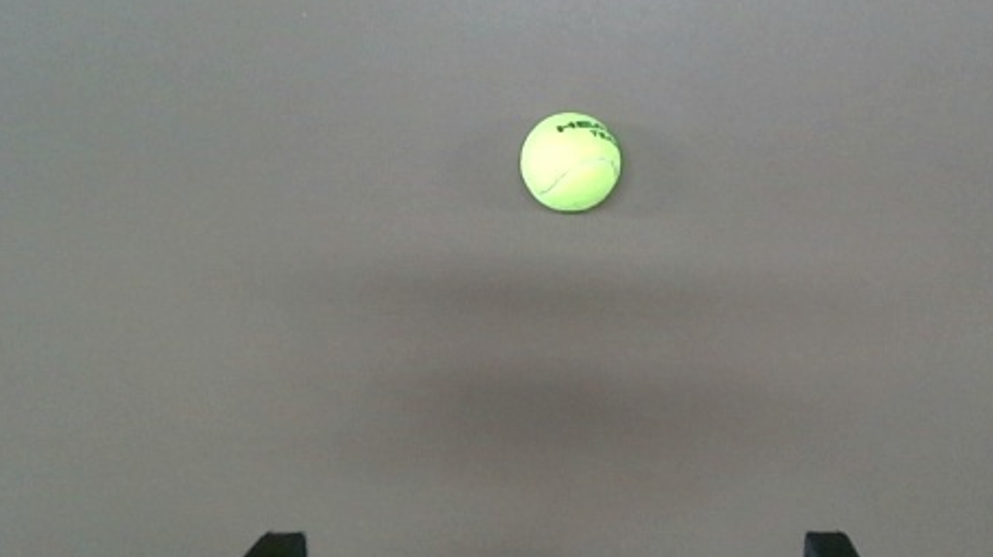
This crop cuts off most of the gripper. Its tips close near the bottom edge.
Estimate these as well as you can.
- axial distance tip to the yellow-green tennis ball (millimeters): 381
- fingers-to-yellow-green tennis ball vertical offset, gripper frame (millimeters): 70 up
